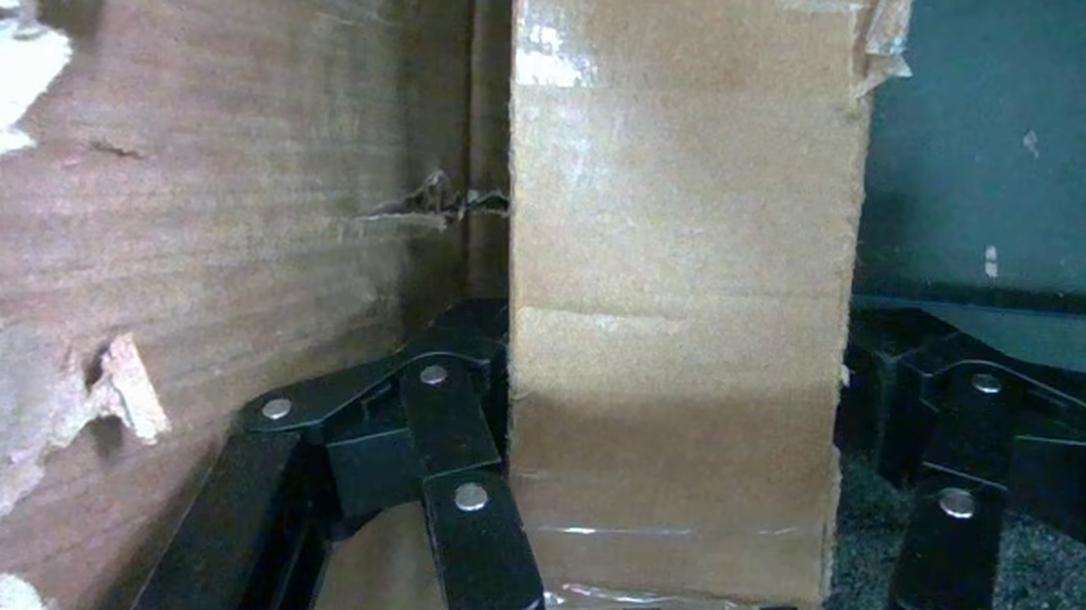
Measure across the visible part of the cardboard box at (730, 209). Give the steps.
Actual span ≈ 5.4 cm
Opposite edges: (515, 203), (858, 213)
Apparent span = sqrt((858 - 515)^2 + (213 - 203)^2) = 343 px
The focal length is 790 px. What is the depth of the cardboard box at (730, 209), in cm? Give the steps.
Distance = focal length * actual span / apparent span = 790 * 5.4 / 343 = 12.4 cm
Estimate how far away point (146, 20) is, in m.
0.099
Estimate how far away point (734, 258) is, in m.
0.125
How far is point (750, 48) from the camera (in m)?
0.119
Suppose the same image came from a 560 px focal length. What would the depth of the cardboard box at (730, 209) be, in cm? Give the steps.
Distance = focal length * actual span / apparent span = 560 * 5.4 / 343 = 8.8 cm
